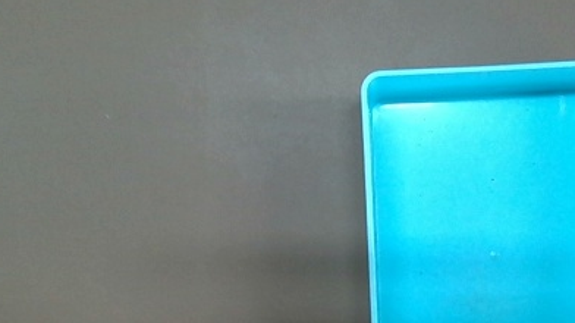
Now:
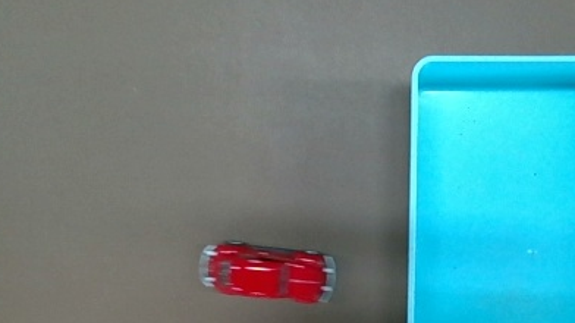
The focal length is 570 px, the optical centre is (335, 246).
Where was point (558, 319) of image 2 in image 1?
[523, 318]
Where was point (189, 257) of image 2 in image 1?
[165, 275]
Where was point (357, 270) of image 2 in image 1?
[326, 280]
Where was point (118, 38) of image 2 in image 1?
[89, 69]
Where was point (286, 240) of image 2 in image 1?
[257, 253]
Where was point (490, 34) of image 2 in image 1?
[441, 49]
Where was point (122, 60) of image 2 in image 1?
[93, 90]
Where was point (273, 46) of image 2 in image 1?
[236, 69]
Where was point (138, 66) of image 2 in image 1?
[109, 95]
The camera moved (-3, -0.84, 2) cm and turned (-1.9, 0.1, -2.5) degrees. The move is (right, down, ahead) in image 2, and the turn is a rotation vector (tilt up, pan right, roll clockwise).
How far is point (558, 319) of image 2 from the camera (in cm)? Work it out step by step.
Match in image 1: (523, 318)
Lens distortion: small
Corrected for the turn = (523, 318) rotated by (1.9, -0.1, 2.5) degrees = (518, 307)
Disparity in x = 518 - 558 = -40 px
Pixels from centre = 518 - 335 = 183 px
Depth = (focal length · move right - pixels from centre · move ahead) / disparity = (570 · (-3) - 183 · 2) / (-40) = (-1710 - 366) / (-40) = -2076 / (-40) = 51.9 cm
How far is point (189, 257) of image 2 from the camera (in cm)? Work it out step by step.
Match in image 1: (165, 275)
Lens distortion: small
Corrected for the turn = (165, 275) rotated by (1.9, -0.1, 2.5) degrees = (163, 249)
Disparity in x = 163 - 189 = -26 px
Pixels from centre = 163 - 335 = -172 px
Depth = (focal length · move right - pixels from centre · move ahead) / disparity = (570 · (-3) - (-172) · 2) / (-26) = (-1710 - (-344)) / (-26) = -1366 / (-26) = 52.5 cm
